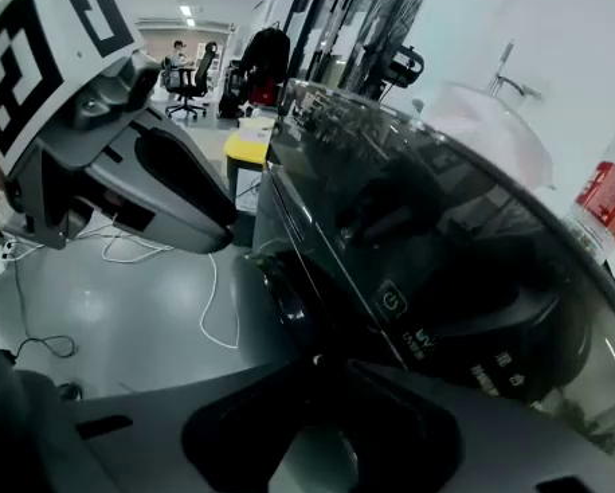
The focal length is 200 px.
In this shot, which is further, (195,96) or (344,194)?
(195,96)

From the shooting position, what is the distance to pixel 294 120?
20.7 cm

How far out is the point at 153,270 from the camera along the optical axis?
894 mm

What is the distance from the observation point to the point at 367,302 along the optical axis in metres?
0.115

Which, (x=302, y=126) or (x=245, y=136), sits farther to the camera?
(x=245, y=136)

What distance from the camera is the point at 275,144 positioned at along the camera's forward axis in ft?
0.877

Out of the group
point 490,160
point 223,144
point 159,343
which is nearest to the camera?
point 490,160

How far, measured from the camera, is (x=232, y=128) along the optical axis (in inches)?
108.61

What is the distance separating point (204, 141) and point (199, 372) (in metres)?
2.417

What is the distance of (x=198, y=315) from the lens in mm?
809

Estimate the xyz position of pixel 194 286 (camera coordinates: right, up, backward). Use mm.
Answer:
(-540, -181, -898)

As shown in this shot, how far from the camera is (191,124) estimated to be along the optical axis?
2.577 m

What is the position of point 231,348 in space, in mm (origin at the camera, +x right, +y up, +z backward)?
(-316, -408, -749)

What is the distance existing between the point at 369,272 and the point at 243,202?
3.103 ft

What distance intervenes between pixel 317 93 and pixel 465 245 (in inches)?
6.86

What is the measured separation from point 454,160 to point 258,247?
35.3 cm

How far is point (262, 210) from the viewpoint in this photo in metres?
0.337

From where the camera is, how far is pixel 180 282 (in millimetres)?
893

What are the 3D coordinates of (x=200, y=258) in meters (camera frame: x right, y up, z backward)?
(-0.565, -0.056, -1.025)

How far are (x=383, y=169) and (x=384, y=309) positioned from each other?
2.97 inches

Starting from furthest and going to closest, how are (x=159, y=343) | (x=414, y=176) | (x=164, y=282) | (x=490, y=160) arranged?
(x=164, y=282)
(x=159, y=343)
(x=490, y=160)
(x=414, y=176)

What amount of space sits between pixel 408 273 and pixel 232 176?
3.050 ft

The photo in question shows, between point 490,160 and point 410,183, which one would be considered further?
point 490,160
